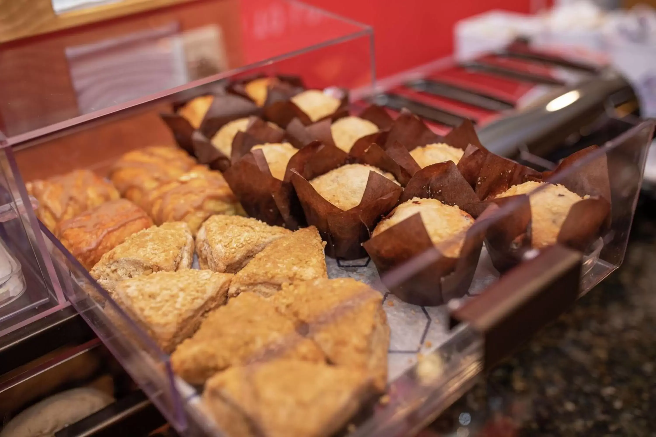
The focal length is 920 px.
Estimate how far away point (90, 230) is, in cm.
70.1
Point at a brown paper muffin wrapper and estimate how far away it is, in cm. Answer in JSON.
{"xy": [417, 247], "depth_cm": 59.8}
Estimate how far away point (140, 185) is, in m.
0.775
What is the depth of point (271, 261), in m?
0.645
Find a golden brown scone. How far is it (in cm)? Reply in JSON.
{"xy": [240, 339], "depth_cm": 56.8}
